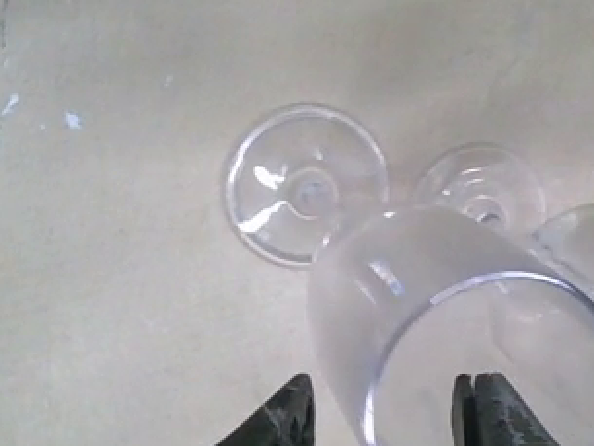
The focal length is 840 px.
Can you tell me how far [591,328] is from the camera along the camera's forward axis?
16.0 cm

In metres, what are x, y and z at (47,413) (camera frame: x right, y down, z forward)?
(-0.100, 0.079, 0.363)

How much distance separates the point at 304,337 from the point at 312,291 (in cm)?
2.2

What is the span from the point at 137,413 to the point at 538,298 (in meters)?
0.25

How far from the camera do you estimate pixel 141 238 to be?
1.154 feet

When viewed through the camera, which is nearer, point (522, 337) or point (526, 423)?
point (526, 423)

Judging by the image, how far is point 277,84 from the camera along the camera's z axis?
1.134 ft

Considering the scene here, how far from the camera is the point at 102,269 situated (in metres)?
0.35

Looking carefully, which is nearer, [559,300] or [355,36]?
[559,300]

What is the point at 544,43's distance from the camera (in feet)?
1.18

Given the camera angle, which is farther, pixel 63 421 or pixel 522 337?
pixel 63 421

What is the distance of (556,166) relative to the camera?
1.223 feet

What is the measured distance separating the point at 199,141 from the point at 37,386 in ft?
0.39

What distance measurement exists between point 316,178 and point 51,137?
102 millimetres

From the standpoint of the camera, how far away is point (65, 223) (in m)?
0.35

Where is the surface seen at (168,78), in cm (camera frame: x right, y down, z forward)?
(-4.8, -5.5, 33.9)

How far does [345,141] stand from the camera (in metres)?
0.35

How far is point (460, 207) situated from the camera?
1.215 ft

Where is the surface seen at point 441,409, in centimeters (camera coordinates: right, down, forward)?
(2.8, 3.7, 16.1)

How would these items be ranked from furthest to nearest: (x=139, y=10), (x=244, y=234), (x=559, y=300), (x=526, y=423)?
(x=244, y=234), (x=139, y=10), (x=559, y=300), (x=526, y=423)

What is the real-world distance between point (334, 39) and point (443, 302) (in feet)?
0.69

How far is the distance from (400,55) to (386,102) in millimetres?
20

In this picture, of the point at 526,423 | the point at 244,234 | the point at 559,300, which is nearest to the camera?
the point at 526,423
